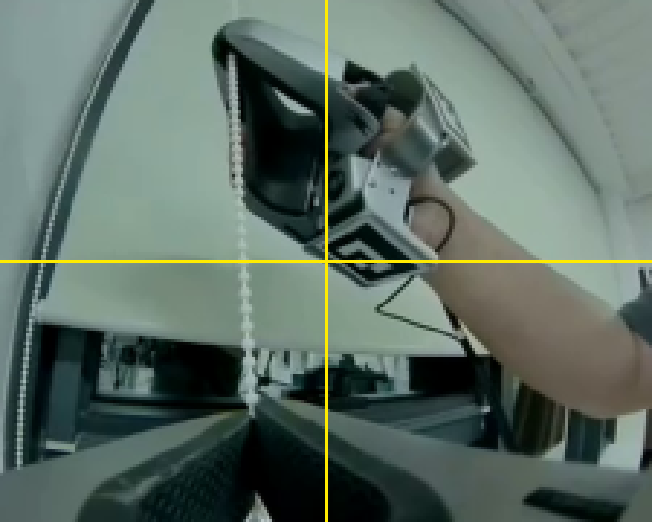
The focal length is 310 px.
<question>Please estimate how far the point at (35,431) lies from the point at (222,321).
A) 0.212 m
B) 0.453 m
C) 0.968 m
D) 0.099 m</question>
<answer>A)</answer>
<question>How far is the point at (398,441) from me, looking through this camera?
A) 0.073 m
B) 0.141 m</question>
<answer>A)</answer>
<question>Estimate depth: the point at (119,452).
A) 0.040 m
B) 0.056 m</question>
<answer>B)</answer>
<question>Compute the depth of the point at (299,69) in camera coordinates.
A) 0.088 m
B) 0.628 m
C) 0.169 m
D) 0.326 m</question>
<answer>C)</answer>
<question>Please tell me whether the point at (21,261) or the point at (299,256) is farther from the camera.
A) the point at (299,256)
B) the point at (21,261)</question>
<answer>A)</answer>
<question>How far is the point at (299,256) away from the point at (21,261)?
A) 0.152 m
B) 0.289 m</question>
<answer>B)</answer>
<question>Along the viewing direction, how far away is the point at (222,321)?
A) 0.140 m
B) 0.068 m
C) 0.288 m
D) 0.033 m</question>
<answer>C)</answer>
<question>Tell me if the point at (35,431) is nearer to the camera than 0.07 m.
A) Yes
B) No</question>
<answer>B)</answer>
